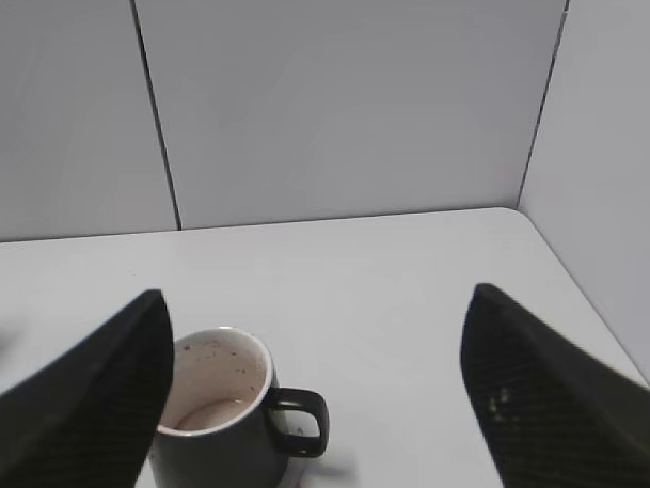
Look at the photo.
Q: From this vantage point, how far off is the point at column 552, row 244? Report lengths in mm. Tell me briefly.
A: 543 mm from the camera.
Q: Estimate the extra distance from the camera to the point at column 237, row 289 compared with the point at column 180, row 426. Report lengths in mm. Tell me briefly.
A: About 135 mm.
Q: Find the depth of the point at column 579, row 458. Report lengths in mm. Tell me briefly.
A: Somewhere near 76 mm.
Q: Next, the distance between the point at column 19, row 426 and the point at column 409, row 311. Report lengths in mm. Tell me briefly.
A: About 425 mm, straight-line.
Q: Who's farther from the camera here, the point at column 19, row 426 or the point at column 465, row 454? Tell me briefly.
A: The point at column 465, row 454 lies farther out.
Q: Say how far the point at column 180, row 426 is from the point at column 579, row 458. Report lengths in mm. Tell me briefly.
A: My estimate is 335 mm.
